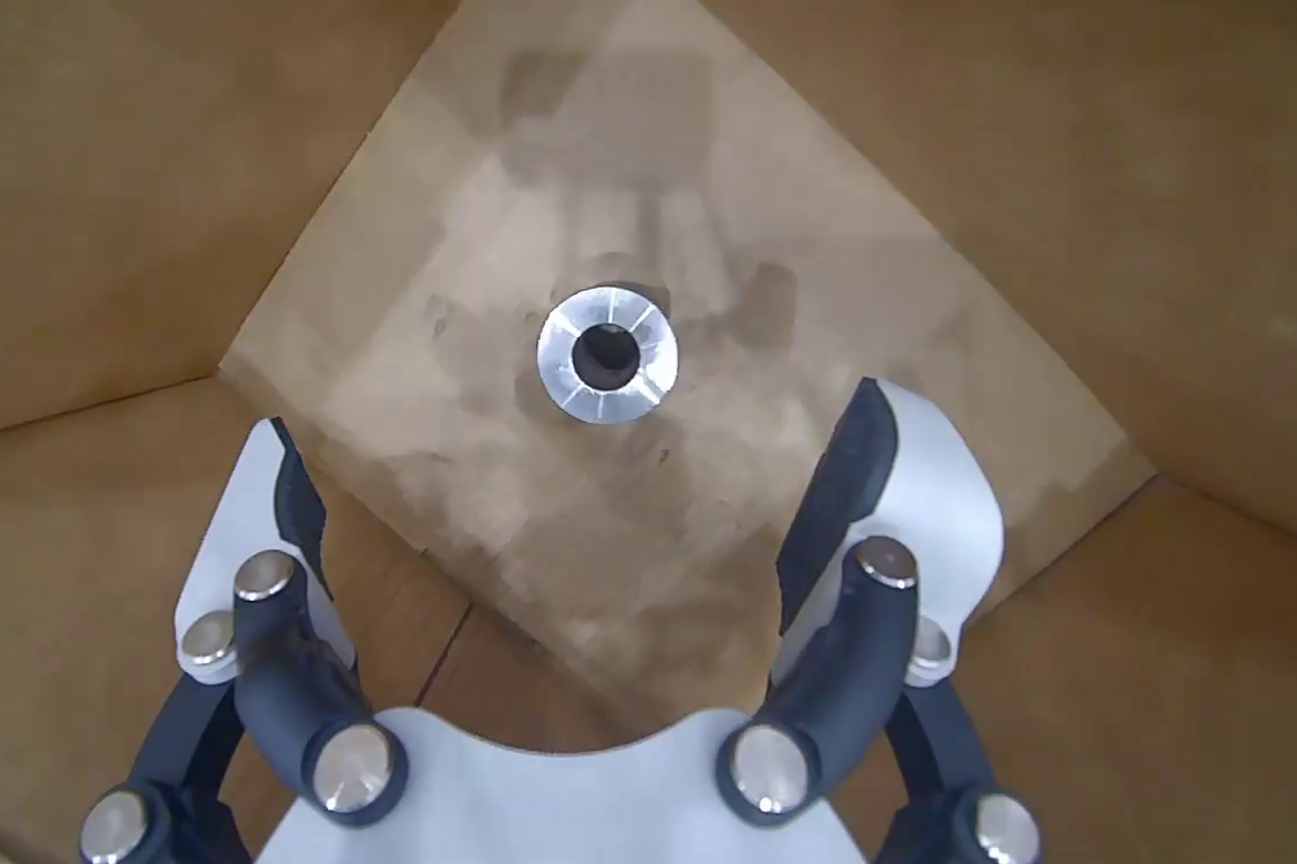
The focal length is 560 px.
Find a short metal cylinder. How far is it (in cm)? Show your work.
Location: (608, 348)
Opposite edges: (537, 355), (677, 355)
Span in pixels = 677 − 537 = 140 px
True span ≈ 4.0 cm
Depth = focal length × true span ÷ span in pixels = 560 × 4.0 ÷ 140 = 16.0 cm
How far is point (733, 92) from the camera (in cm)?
18.8
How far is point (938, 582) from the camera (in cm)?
7.7
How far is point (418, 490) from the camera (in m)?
0.23
